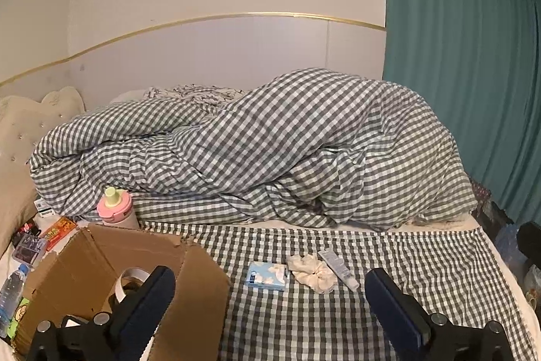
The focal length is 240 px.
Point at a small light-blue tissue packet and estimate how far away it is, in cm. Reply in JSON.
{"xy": [267, 276], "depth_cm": 42.1}
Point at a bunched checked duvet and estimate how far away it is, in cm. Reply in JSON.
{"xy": [259, 146], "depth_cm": 46.9}
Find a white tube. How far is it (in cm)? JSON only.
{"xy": [338, 268], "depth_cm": 44.5}
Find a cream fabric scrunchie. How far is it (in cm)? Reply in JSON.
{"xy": [313, 272], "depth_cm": 41.2}
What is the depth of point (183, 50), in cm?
106.9
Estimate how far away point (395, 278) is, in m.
0.419
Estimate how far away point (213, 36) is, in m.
1.024
